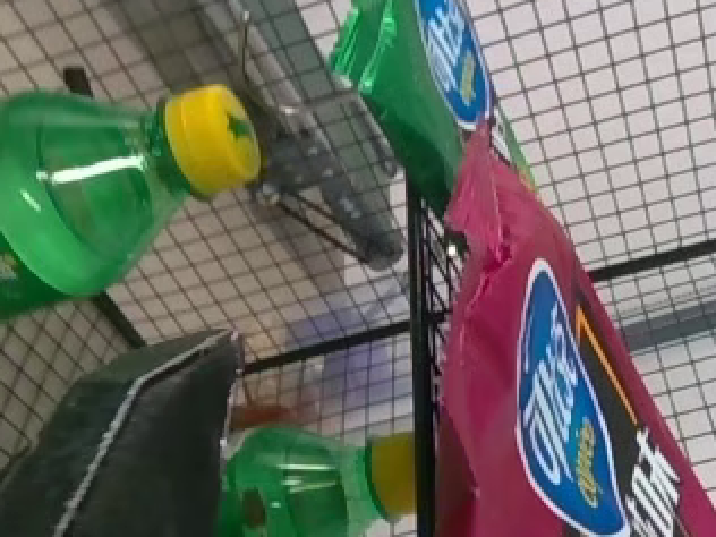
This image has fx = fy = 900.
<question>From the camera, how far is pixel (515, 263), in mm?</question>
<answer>170 millimetres</answer>
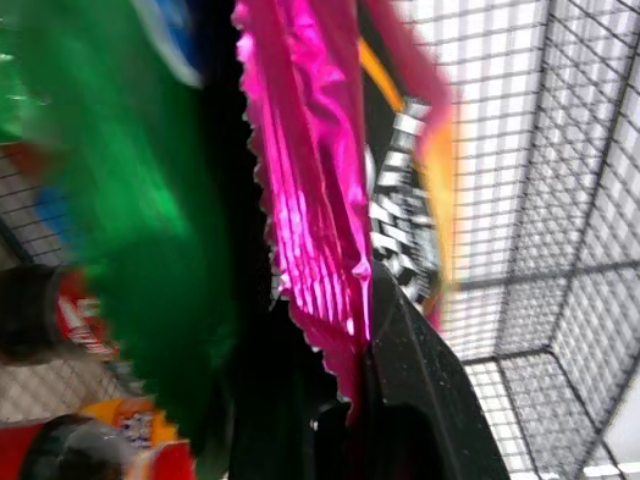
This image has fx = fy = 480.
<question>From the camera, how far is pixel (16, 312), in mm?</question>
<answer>253 millimetres</answer>
